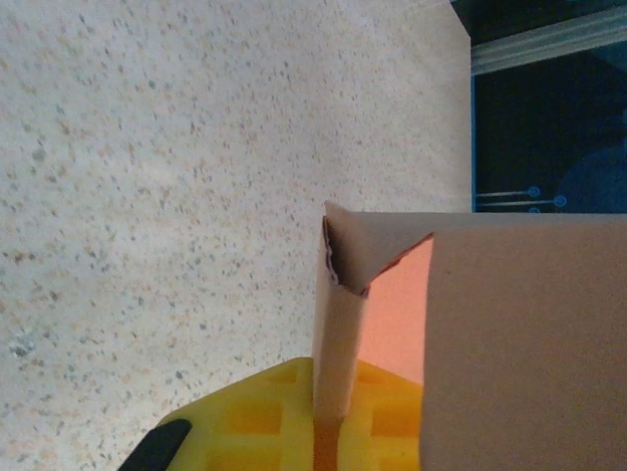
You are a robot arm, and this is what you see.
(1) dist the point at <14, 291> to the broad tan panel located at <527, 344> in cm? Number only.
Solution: 16.5
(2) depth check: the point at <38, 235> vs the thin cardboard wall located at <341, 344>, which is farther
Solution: point at <38, 235>
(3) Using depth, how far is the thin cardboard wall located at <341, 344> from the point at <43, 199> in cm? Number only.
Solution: 14.3
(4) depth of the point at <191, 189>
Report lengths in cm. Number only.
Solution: 20.5
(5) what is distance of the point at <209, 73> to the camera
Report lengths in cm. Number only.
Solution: 21.5
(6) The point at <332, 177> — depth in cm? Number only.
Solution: 31.5
